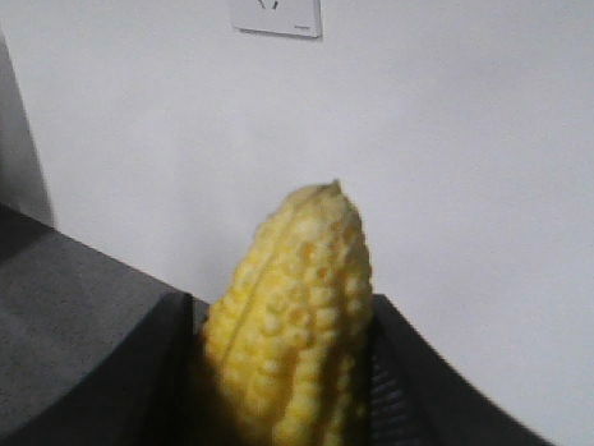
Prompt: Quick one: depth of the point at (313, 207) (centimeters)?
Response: The range from the camera to the point at (313, 207) is 9.6 cm.

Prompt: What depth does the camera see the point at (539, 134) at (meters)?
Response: The camera sees the point at (539, 134) at a depth of 0.418 m.

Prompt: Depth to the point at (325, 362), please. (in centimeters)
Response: The camera is separated from the point at (325, 362) by 9.3 cm.

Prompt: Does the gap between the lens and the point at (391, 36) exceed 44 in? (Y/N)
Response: N.

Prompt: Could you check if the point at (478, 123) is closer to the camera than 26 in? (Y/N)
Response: Y.

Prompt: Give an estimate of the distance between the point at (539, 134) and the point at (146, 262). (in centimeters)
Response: A straight line from the point at (539, 134) to the point at (146, 262) would be 57.2 cm long.

